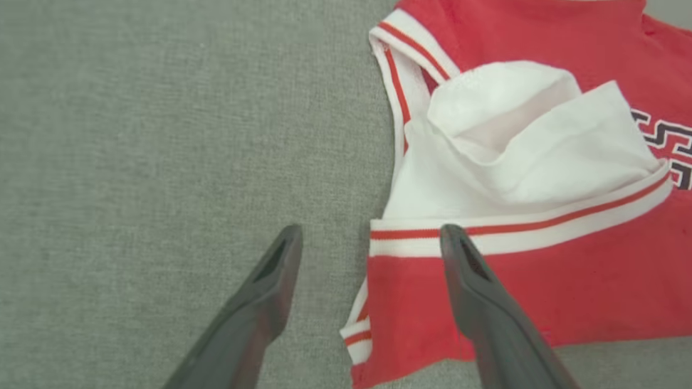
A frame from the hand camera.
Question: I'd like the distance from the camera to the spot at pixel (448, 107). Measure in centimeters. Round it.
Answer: 14 centimeters

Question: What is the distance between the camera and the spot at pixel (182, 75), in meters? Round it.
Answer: 0.15 meters

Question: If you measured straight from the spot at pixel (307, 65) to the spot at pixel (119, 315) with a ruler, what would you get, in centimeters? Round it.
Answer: 13 centimeters

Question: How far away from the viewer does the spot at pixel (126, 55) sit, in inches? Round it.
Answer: 6 inches

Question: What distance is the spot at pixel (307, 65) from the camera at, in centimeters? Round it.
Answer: 17 centimeters

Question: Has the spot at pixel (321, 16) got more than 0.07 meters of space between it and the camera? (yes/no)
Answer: yes

